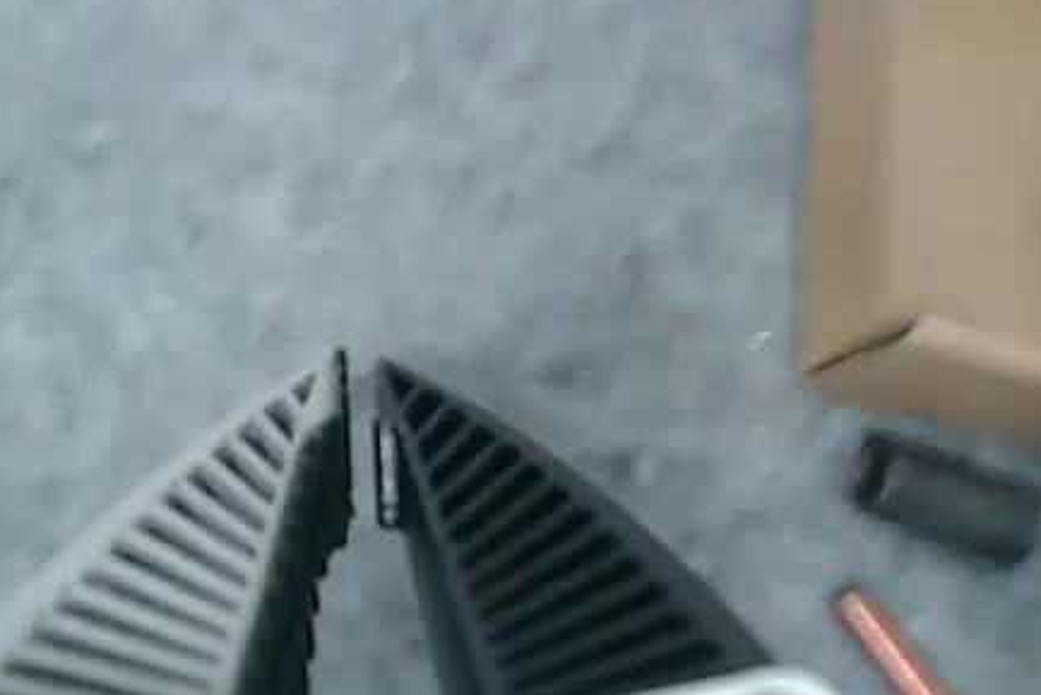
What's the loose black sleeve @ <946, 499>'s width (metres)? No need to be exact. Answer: 0.02 metres
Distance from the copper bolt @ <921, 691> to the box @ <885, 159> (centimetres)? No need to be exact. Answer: 10 centimetres
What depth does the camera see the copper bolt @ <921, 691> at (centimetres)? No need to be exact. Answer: 20 centimetres
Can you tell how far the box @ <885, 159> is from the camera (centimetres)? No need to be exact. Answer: 22 centimetres
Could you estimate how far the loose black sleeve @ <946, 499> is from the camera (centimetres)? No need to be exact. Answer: 21 centimetres
